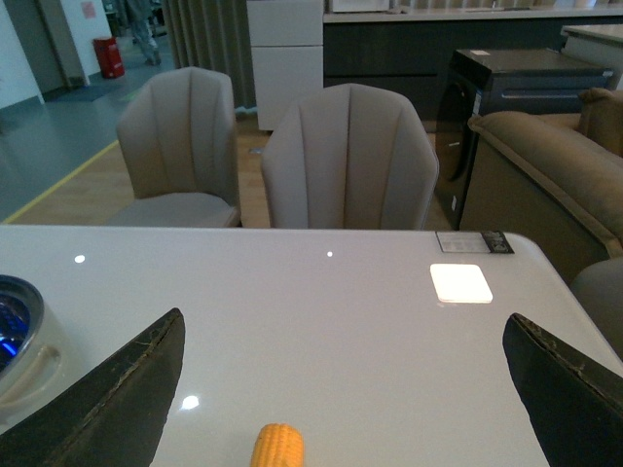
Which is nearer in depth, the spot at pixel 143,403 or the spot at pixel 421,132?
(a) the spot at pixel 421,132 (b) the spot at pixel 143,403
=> (b) the spot at pixel 143,403
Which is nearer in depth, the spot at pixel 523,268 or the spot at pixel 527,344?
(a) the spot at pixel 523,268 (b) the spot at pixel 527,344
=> (b) the spot at pixel 527,344
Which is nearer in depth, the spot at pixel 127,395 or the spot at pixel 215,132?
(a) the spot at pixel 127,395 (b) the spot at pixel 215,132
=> (a) the spot at pixel 127,395
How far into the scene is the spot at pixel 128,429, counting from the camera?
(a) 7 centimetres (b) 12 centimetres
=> (a) 7 centimetres
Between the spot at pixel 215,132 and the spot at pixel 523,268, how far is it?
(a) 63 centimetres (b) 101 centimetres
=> (b) 101 centimetres
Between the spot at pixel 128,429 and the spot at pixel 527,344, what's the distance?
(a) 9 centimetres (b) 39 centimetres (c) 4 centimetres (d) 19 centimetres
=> (a) 9 centimetres
